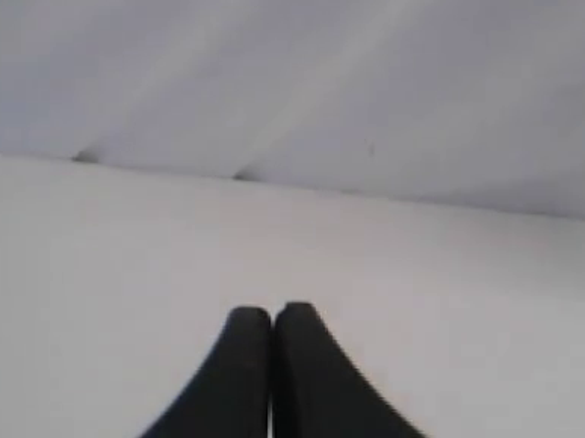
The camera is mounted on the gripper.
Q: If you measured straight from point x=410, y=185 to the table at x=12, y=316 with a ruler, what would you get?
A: approx. 43.3 cm
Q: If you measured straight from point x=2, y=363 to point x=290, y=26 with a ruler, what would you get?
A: approx. 40.6 cm
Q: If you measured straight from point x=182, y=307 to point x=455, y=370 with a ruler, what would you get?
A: approx. 25.5 cm
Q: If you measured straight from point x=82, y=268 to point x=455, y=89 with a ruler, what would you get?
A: approx. 41.3 cm
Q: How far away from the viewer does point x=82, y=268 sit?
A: approx. 75.0 cm
